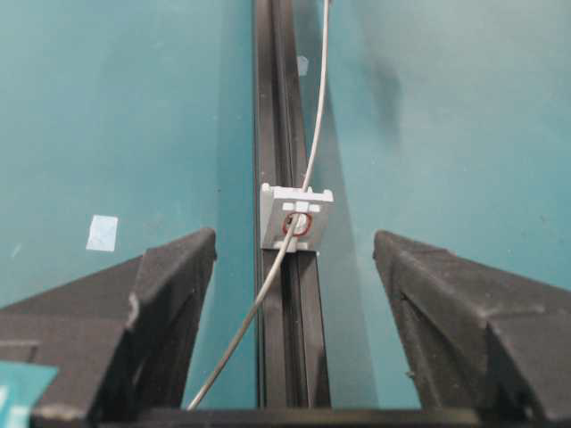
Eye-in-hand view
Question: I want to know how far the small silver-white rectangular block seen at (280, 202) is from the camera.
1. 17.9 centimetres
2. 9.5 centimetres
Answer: 1

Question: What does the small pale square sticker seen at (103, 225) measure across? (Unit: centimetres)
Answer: 1.0 centimetres.

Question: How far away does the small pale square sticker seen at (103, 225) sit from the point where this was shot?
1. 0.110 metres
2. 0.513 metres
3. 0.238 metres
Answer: 3

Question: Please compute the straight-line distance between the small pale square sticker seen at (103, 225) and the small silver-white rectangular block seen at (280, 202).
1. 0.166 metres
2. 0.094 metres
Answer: 2

